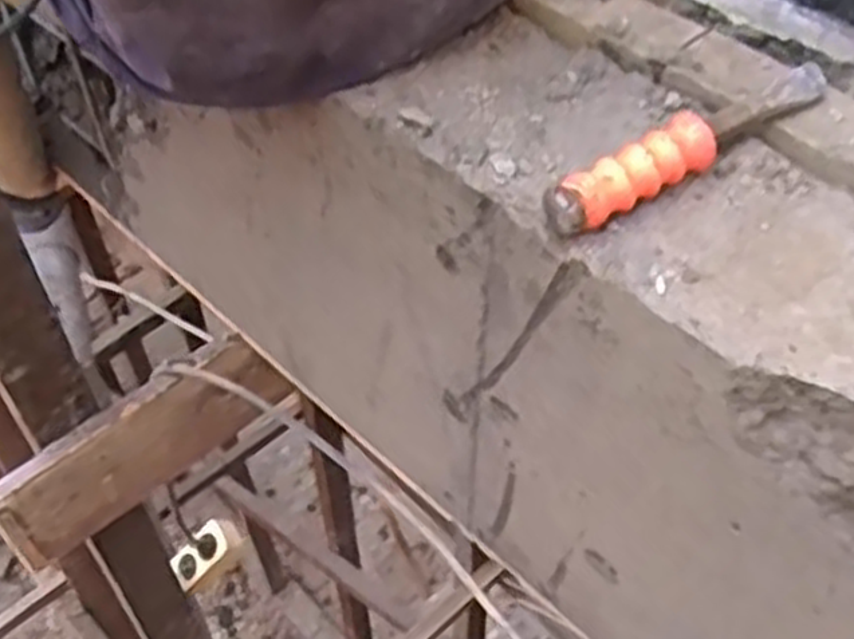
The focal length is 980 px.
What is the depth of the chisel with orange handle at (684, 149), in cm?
56.7
